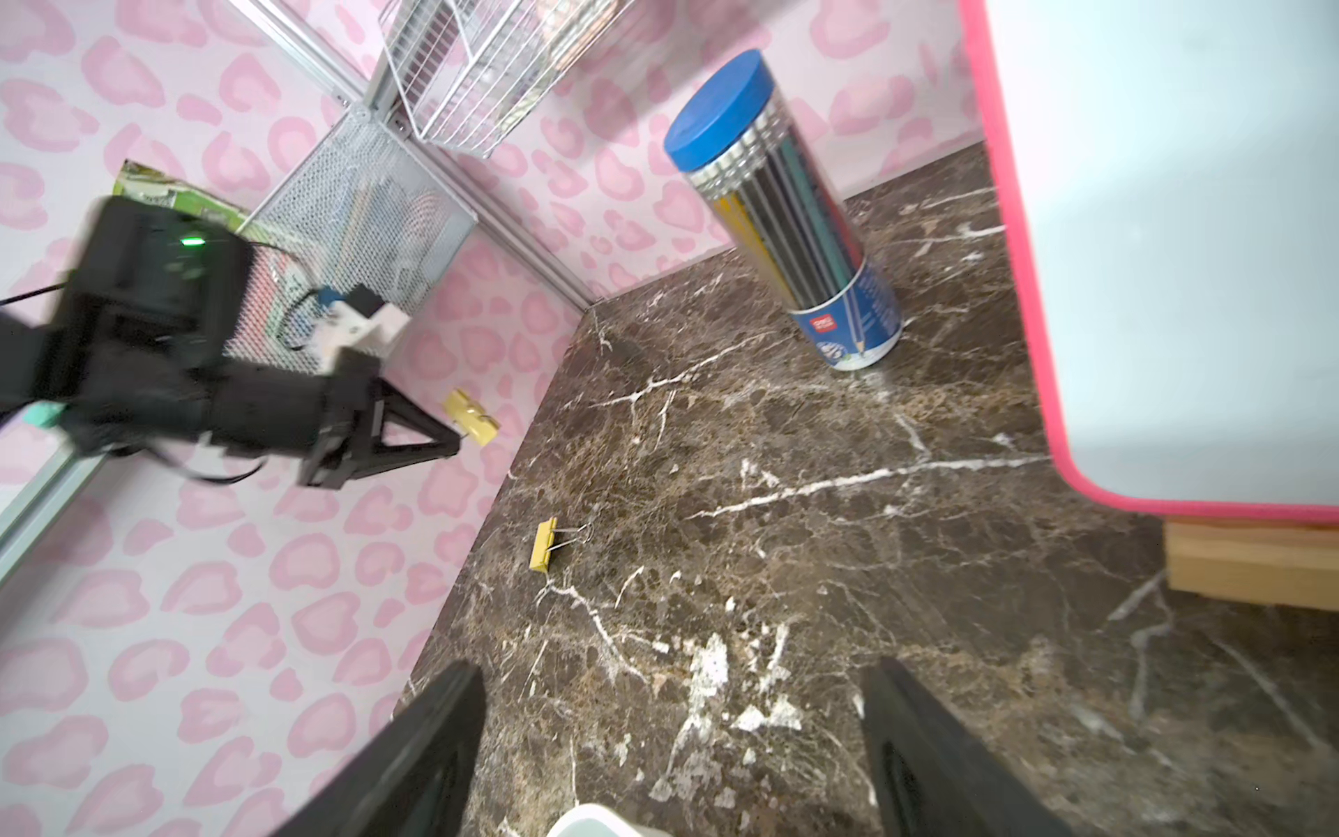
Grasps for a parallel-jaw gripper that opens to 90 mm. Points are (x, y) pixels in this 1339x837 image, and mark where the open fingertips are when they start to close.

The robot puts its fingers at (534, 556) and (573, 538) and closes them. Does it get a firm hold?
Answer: Yes

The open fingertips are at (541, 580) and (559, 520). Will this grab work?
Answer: Yes

